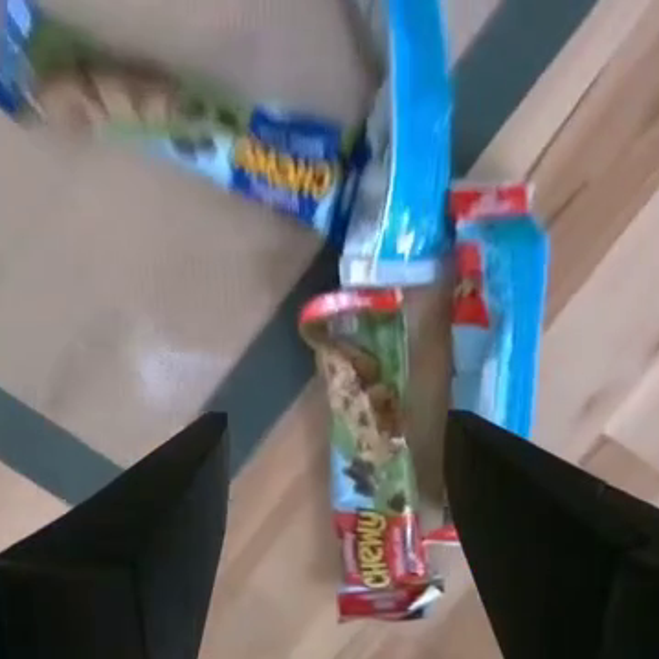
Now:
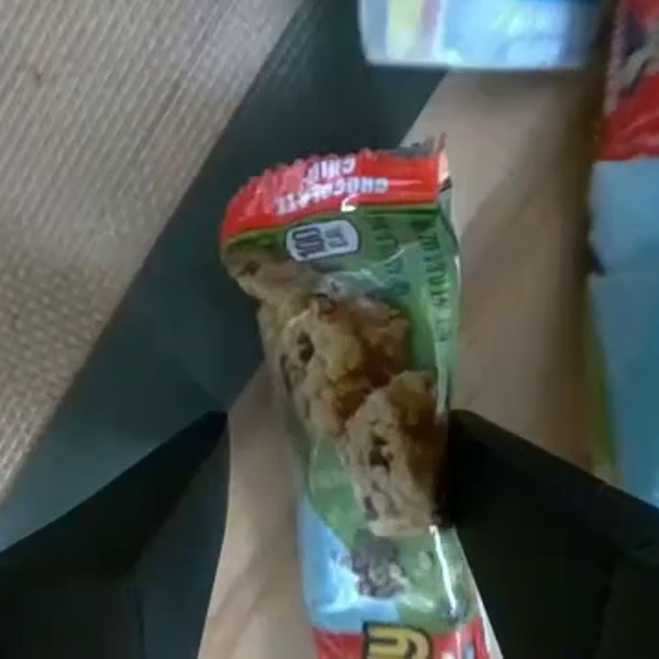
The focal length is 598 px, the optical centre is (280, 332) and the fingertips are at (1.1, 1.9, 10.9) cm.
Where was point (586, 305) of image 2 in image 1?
[444, 391]
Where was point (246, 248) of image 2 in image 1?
[310, 327]
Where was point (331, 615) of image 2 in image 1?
[342, 503]
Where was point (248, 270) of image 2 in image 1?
[310, 336]
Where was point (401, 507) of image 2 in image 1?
[372, 446]
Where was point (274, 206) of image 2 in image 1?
[323, 310]
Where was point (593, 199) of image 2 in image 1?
[448, 341]
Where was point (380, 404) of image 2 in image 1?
[364, 398]
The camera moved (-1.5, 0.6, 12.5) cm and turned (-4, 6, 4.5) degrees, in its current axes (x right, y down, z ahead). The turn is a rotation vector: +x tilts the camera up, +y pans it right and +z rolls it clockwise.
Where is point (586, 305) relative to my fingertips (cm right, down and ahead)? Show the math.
Match in image 1: (444, 391)
Lens distortion: small
With the camera's turn undone = (444, 391) rotated by (4, -6, -4.5) degrees = (380, 338)
Disparity in x = 380 - 586 = -206 px
Pixels from centre = 380 - 280 = 100 px
Depth = (focal length · move right - pixels from centre · move ahead) / disparity = (598 · (-1.5) - 100 · 12.5) / (-206) = (-897 - 1250) / (-206) = -2147 / (-206) = 10.4 cm
Right of the camera = (x - centre x) · depth / focal length = (586 - 280) · 10.4 / 598 = 5.3 cm
Down from the camera = (y - centre y) · depth / focal length = (305 - 332) · 10.4 / 598 = -0.5 cm
From the fingertips = (right, down, depth) - fingertips = (5.3, -0.5, 10.4) - (1.1, 1.9, 10.9) = (4.2, -2.4, -0.5) cm
Would the fingertips close on that exact spot? no
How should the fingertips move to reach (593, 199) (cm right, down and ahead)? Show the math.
Match in image 1: (448, 341)
Lens distortion: small
With the camera's turn undone = (448, 341) rotated by (4, -6, -4.5) degrees = (381, 289)
Disparity in x = 381 - 593 = -212 px
Pixels from centre = 381 - 280 = 101 px
Depth = (focal length · move right - pixels from centre · move ahead) / disparity = (598 · (-1.5) - 101 · 12.5) / (-212) = (-897 - 1262.5) / (-212) = -2159.5 / (-212) = 10.2 cm
Right of the camera = (x - centre x) · depth / focal length = (593 - 280) · 10.2 / 598 = 5.3 cm
Down from the camera = (y - centre y) · depth / focal length = (199 - 332) · 10.2 / 598 = -2.3 cm
From the fingertips = (right, down, depth) - fingertips = (5.3, -2.3, 10.2) - (1.1, 1.9, 10.9) = (4.2, -4.2, -0.7) cm
Would the fingertips close on that exact spot? no
